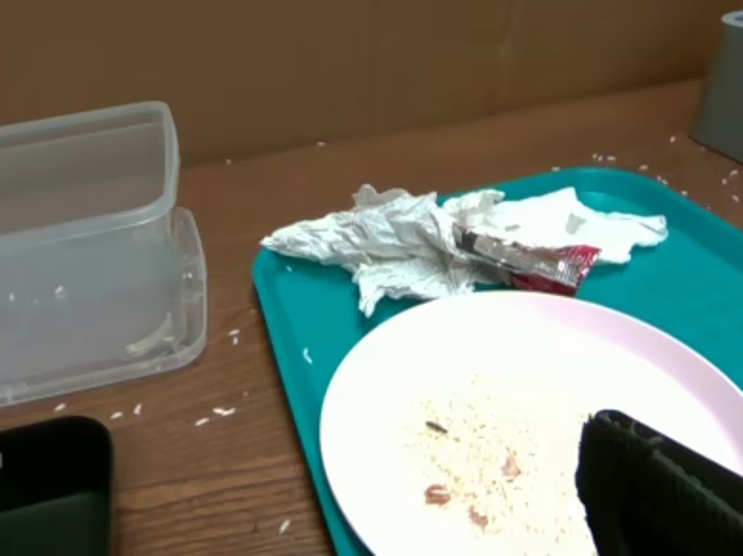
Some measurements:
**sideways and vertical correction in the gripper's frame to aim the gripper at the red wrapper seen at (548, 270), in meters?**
right: 0.144 m; down: 0.104 m

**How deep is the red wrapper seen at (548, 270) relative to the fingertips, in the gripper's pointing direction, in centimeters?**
22.3 cm

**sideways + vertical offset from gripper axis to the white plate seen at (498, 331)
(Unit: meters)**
right: 0.113 m; down: 0.128 m

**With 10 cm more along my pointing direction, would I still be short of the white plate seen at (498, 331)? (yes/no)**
yes

